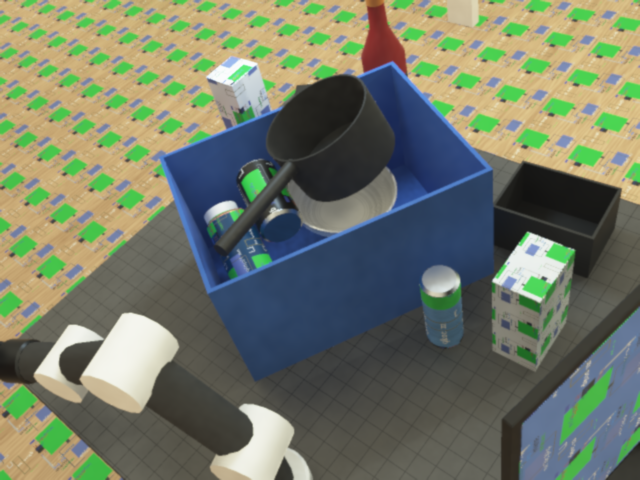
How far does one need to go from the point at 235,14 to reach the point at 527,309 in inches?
115.49

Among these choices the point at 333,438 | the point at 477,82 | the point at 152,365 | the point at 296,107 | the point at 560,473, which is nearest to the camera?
the point at 560,473

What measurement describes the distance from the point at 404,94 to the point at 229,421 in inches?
23.29

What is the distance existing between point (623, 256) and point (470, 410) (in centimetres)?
34.5

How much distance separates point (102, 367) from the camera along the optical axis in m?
0.67

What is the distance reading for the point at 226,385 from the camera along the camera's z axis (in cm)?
99.9

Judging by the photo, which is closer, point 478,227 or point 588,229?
point 478,227

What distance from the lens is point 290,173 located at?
92.9 cm

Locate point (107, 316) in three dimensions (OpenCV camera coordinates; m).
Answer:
(-0.359, 0.129, 1.135)

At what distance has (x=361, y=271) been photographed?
915 mm

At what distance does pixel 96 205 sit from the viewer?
2.63m

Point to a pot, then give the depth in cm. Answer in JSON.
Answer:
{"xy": [311, 134], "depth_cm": 107.5}

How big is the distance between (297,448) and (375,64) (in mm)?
632

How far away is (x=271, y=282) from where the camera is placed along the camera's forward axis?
86.2 cm

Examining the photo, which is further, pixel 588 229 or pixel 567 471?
pixel 588 229

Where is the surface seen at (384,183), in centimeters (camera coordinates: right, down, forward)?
(10.3, -9.0, 107.1)

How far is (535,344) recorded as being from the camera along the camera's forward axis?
2.846 feet

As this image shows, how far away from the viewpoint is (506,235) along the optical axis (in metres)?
1.04
